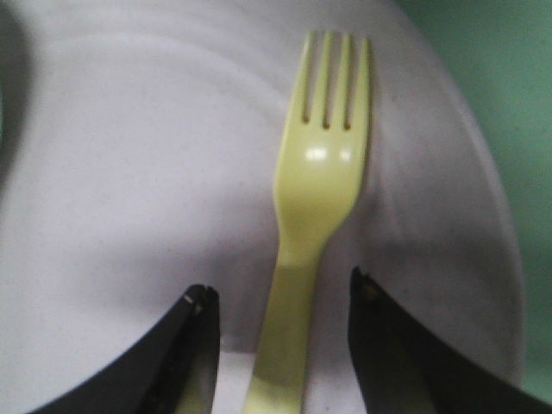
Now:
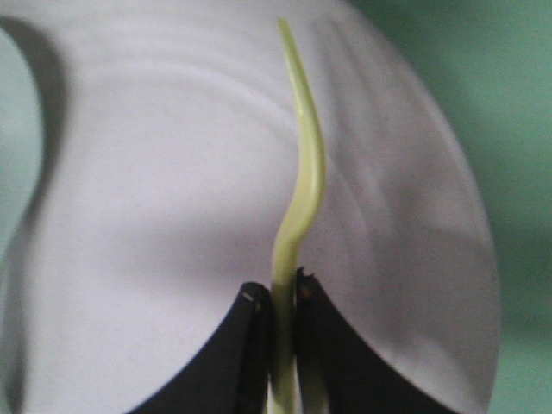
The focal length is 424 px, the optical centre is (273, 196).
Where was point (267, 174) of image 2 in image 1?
[256, 163]
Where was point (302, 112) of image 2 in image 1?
[295, 92]
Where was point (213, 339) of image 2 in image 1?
on the gripper
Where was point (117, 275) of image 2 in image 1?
[85, 275]
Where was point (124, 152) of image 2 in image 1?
[95, 136]
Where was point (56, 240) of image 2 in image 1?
[16, 235]
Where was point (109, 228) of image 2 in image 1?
[76, 222]
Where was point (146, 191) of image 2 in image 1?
[119, 180]
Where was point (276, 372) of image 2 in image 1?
moved
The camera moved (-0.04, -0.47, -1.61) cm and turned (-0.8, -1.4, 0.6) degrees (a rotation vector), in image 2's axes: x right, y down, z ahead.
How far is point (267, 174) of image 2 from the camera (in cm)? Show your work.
In image 1: (256, 163)
Lens distortion: small
Without the rotation = (256, 163) rotated by (0.8, 1.4, -0.6) degrees = (266, 157)
Parallax in y = 157 - 174 = -17 px
Pixels from centre = 157 - 196 = -39 px
Depth = (focal length * move down - pixels from centre * move ahead) / parallax = (424 * (-0.47) - (-39) * (-1.61)) / (-17) = (-199.28 - 62.79) / (-17) = -262.07 / (-17) = 15.4 cm
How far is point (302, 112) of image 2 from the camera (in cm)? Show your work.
In image 1: (295, 92)
Lens distortion: small
Without the rotation = (295, 92) rotated by (0.8, 1.4, -0.6) degrees = (304, 85)
Parallax in y = 85 - 112 = -27 px
Pixels from centre = 85 - 196 = -111 px
Depth = (focal length * move down - pixels from centre * move ahead) / parallax = (424 * (-0.47) - (-111) * (-1.61)) / (-27) = (-199.28 - 178.71) / (-27) = -377.99 / (-27) = 14.0 cm
